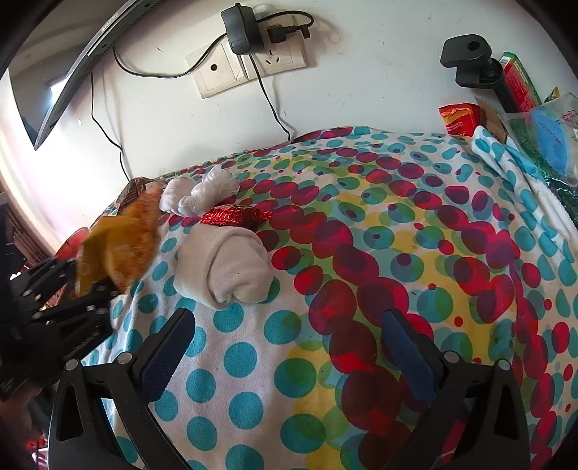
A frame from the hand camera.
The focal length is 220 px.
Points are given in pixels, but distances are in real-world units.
The point at (114, 364) from the point at (300, 71), distance? Use a full sentence. Answer: The straight-line distance between the point at (114, 364) and the point at (300, 71) is 34.6 centimetres.
The point at (168, 93) from the point at (243, 229), distance? Use a full sentence. Answer: The straight-line distance between the point at (168, 93) and the point at (243, 229) is 32.5 centimetres.
The point at (250, 91) from the point at (125, 247), distance? Use a full sentence. Answer: The straight-line distance between the point at (250, 91) and the point at (125, 247) is 27.3 centimetres.
depth from camera for the point at (125, 247)
Use a full sentence. Answer: Looking through the camera, the point at (125, 247) is about 13.2 centimetres away.
From where this photo was taken, how far away is the point at (145, 232)? Use a full sentence. Answer: Measured from the camera, the point at (145, 232) is 14.5 centimetres away.
Is the point at (168, 93) or the point at (114, 364) the nearer one? Use a full sentence. Answer: Checking the point at (168, 93) against the point at (114, 364), the one with less depth is the point at (114, 364).
